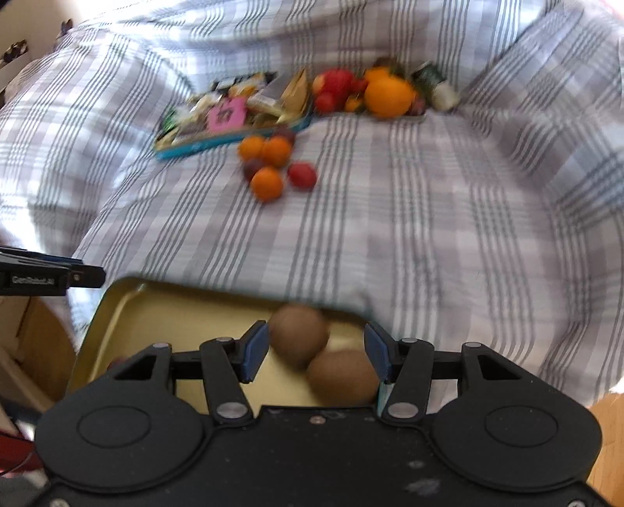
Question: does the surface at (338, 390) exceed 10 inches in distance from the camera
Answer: no

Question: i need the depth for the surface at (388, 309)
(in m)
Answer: 0.251 meters

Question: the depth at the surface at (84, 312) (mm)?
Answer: 333 millimeters

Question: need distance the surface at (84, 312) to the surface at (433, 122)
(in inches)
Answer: 24.6 inches

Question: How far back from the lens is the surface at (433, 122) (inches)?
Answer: 16.1 inches

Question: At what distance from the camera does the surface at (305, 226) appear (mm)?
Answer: 319 millimeters

